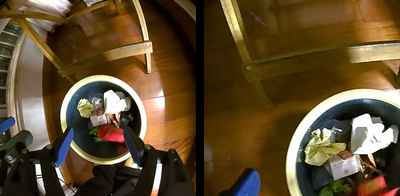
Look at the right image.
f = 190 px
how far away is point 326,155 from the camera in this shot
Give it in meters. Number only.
0.332

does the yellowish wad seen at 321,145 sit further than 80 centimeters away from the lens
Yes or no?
no

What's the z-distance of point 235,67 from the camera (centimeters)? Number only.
56.4

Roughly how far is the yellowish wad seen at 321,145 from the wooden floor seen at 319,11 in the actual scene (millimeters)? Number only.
449

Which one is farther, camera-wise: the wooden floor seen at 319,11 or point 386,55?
wooden floor seen at 319,11

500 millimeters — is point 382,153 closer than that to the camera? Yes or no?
yes

